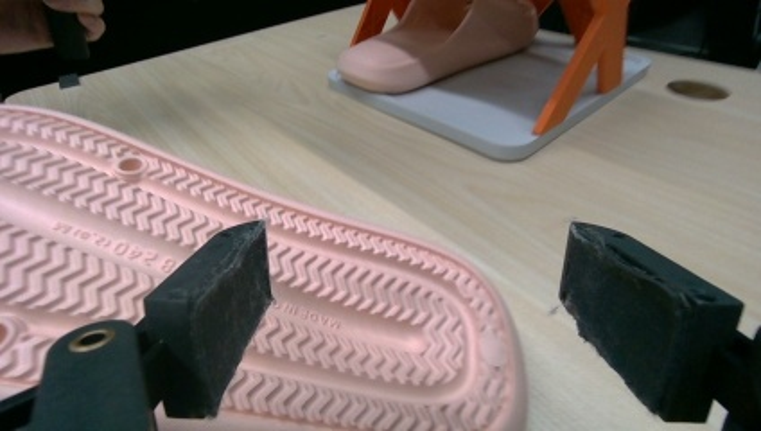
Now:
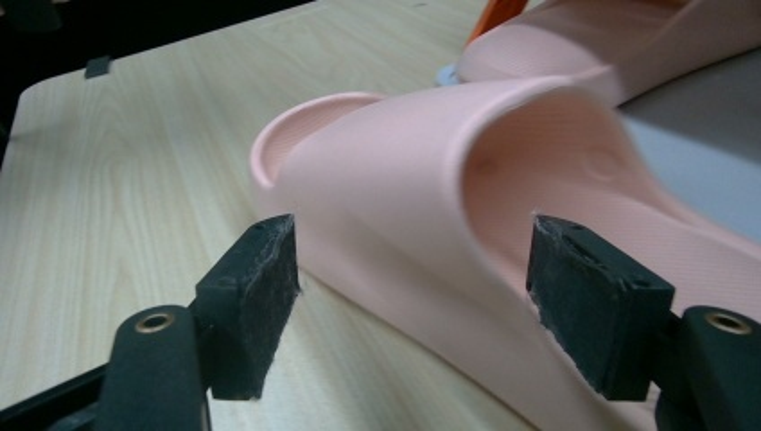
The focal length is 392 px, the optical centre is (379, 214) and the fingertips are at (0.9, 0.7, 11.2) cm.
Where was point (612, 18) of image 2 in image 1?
[426, 37]
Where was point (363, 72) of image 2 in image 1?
[282, 77]
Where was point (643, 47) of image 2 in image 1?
[436, 50]
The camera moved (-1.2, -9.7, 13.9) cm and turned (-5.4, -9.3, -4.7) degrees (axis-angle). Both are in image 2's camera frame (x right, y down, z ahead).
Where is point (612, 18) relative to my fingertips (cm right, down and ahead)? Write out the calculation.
In image 1: (426, 37)
Lens distortion: small
Without the rotation = (426, 37) rotated by (5.4, 9.3, 4.7) degrees = (514, -10)
Parallax in x = 514 − 612 = -98 px
Pixels from centre = 514 − 379 = 135 px
Depth = (focal length × move right − pixels from centre × move ahead) ÷ parallax = (392 × (-1.2) − 135 × 13.9) ÷ (-98) = (-470.4 − 1876.5) ÷ (-98) = -2346.9 ÷ (-98) = 23.9 cm
Right of the camera ≈ 14.4 cm
Down from the camera ≈ -12.1 cm
Offset = (right, down, depth) − fingertips = (14.4, -12.1, 23.9) − (0.9, 0.7, 11.2) = (13.5, -12.8, 12.7) cm
Between the fingers? no
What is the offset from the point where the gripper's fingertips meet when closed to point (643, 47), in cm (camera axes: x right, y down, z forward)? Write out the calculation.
In image 1: (436, 50)
Lens distortion: small
Without the rotation = (436, 50) rotated by (5.4, 9.3, 4.7) degrees = (524, 5)
Parallax in x = 524 − 643 = -119 px
Pixels from centre = 524 − 379 = 145 px
Depth = (focal length × move right − pixels from centre × move ahead) ÷ parallax = (392 × (-1.2) − 145 × 13.9) ÷ (-119) = (-470.4 − 2015.5) ÷ (-119) = -2485.9 ÷ (-119) = 20.9 cm
Right of the camera ≈ 14.2 cm
Down from the camera ≈ -9.0 cm
Offset = (right, down, depth) − fingertips = (14.2, -9.0, 20.9) − (0.9, 0.7, 11.2) = (13.3, -9.7, 9.7) cm
Between the fingers? no
